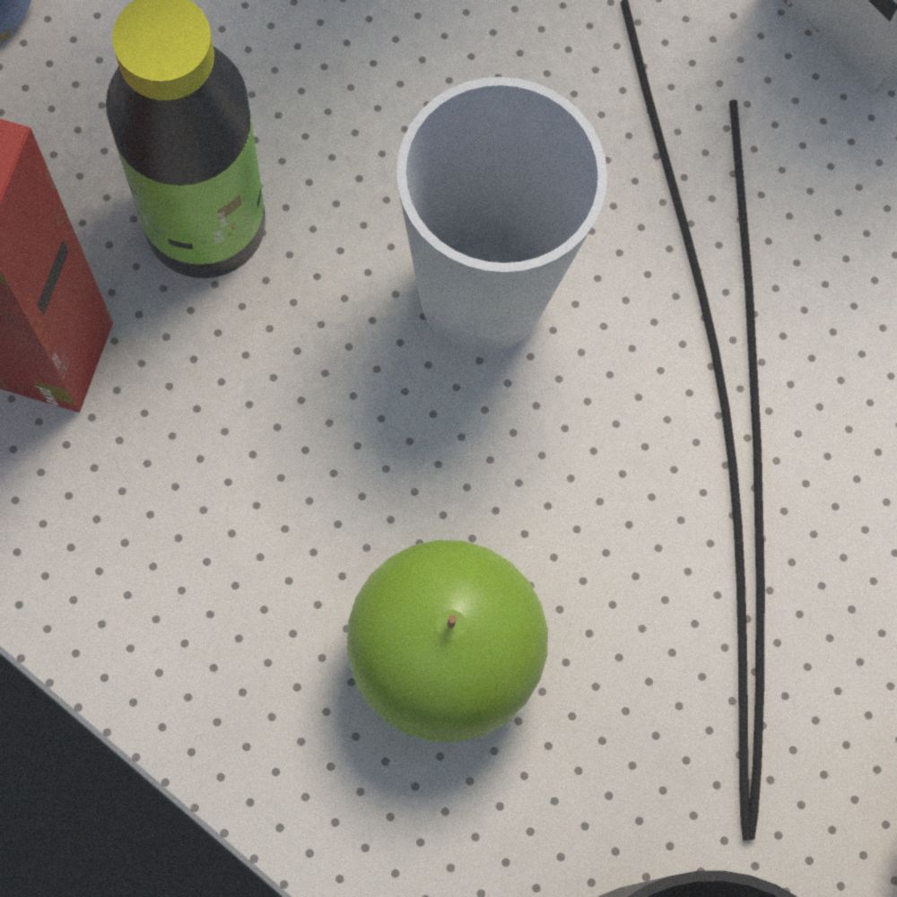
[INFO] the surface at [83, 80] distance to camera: 0.707 m
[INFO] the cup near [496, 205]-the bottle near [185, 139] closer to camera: the bottle
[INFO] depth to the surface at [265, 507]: 0.664 m
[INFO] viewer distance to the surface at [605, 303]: 0.691 m
